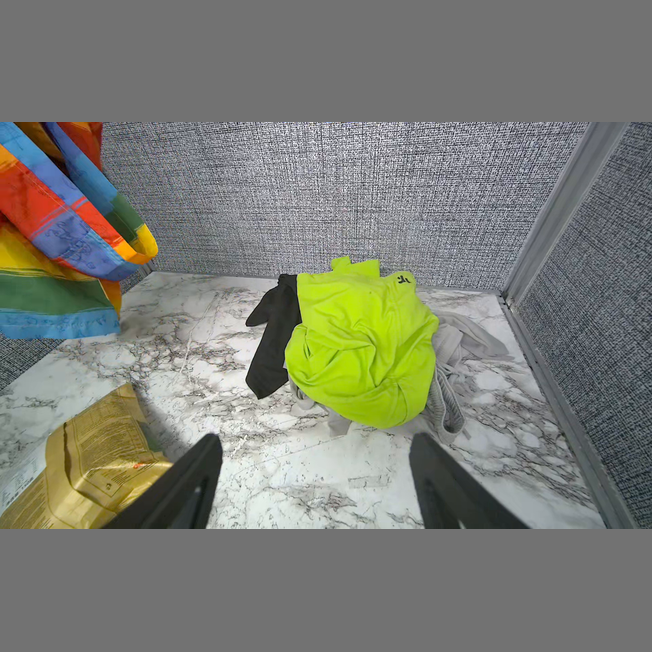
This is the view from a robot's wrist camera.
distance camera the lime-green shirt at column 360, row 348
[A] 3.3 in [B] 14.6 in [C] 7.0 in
[B]
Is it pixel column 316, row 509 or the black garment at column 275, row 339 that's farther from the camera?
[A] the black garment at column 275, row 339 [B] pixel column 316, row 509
[A]
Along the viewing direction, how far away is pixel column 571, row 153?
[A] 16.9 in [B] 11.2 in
[A]
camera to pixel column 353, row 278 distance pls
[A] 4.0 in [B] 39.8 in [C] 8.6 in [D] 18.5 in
[D]
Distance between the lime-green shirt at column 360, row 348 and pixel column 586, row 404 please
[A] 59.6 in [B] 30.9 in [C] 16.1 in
[C]
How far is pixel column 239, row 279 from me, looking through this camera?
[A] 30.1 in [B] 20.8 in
[A]
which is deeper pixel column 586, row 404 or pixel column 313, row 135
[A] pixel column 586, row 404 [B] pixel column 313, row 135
[B]
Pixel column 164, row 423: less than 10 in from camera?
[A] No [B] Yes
[A]
